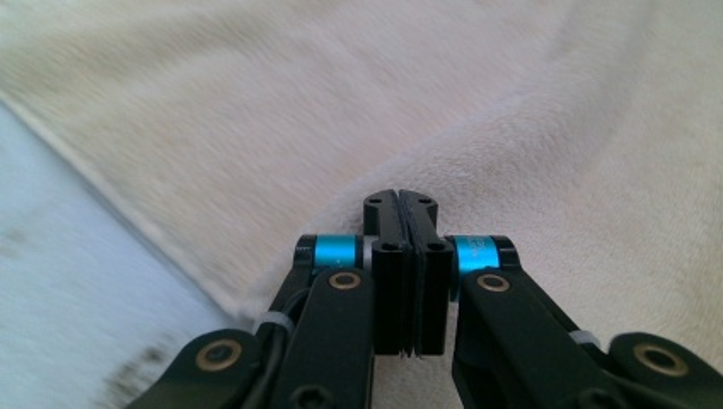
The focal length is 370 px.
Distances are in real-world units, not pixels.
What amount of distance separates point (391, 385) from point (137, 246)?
9.9 centimetres

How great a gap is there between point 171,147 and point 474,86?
0.440 ft

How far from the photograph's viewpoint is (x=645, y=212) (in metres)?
0.142

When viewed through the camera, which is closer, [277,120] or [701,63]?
[277,120]

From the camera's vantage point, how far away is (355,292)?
69 mm

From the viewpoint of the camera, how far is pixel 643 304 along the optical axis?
0.383ft

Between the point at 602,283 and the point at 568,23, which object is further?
the point at 568,23

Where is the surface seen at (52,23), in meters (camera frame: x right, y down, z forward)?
(-0.151, -0.089, 0.179)

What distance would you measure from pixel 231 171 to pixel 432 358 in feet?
0.329

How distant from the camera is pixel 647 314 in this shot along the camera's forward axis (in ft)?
0.362

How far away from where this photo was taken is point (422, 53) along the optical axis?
0.177m

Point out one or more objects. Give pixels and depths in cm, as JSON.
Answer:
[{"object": "towel", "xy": [341, 84], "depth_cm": 16.7}]

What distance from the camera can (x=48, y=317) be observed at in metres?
0.118

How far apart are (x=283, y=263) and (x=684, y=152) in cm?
17.6

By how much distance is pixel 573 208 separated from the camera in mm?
142

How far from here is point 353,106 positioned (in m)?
0.161

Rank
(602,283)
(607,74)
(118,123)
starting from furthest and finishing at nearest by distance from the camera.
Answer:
(607,74), (118,123), (602,283)

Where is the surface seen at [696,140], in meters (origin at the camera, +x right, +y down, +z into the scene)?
(0.148, -0.028, 0.162)
